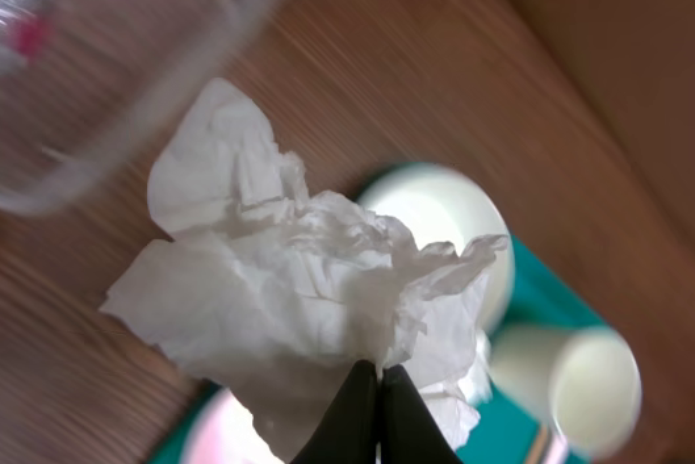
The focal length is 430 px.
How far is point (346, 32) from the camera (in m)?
0.306
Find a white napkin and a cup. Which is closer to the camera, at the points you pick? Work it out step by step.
White napkin: at (263, 322), depth ≈ 10.0 cm
Cup: at (564, 370), depth ≈ 26.7 cm
Depths: 10.0 < 26.7
Answer: white napkin
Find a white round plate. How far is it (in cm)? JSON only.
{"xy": [423, 192], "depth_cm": 30.6}
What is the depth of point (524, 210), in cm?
36.4
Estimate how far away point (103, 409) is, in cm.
25.3
